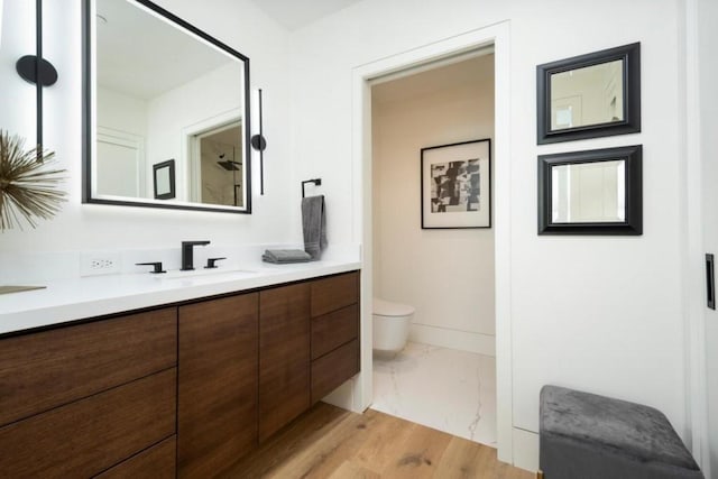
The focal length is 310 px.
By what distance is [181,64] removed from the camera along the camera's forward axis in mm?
1632

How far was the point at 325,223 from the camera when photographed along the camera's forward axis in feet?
6.88

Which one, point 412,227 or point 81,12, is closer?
point 81,12

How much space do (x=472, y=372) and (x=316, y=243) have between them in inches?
64.0

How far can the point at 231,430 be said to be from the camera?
1.17 metres

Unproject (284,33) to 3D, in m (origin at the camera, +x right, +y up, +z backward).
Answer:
(-0.53, 1.46, -2.22)

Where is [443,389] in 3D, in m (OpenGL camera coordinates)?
(0.60, -1.06, -2.21)

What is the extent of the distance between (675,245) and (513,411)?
39.6 inches

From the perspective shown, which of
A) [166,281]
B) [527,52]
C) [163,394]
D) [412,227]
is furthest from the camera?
[412,227]

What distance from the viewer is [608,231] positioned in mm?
1343

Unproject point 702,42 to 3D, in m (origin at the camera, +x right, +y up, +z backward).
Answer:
(1.20, 0.69, -1.10)

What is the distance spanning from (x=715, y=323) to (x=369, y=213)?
1.57m

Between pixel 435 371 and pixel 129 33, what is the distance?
111 inches

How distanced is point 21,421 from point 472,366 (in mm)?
2635

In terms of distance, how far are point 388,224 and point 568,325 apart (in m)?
2.12

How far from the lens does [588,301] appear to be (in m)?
1.39

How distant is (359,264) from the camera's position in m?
1.95

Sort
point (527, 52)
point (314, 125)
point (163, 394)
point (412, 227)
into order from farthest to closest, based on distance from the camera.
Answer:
point (412, 227) > point (314, 125) > point (527, 52) > point (163, 394)

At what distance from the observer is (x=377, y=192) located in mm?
3424

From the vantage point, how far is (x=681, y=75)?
1210 millimetres

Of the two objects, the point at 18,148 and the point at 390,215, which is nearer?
the point at 18,148

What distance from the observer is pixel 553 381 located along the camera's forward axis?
1448 mm

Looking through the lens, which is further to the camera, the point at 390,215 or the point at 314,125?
the point at 390,215
